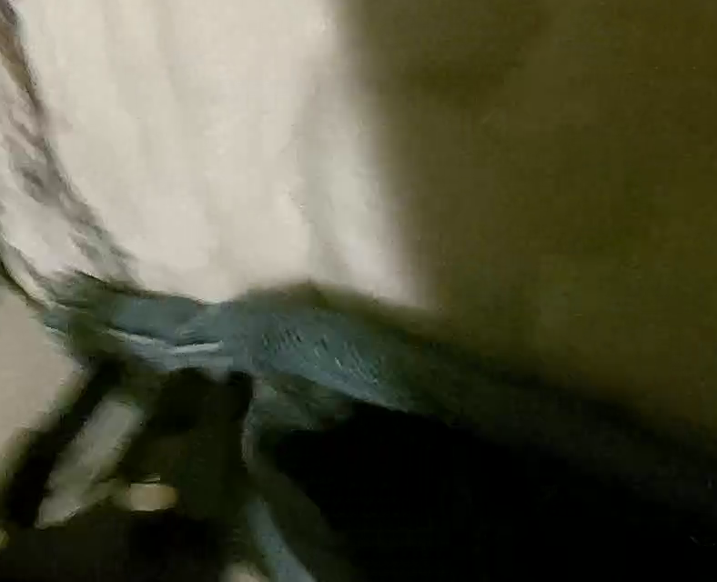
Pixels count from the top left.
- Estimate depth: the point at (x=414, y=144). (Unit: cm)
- About 11.3 cm from the camera.
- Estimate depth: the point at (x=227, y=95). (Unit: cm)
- It's about 15.8 cm away.
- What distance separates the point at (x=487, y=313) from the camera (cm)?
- 12.1 cm.
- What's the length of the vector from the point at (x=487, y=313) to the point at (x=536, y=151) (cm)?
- It's about 4.0 cm.
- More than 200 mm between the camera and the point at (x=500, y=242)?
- No.
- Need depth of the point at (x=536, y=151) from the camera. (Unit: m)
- Depth: 0.093 m.
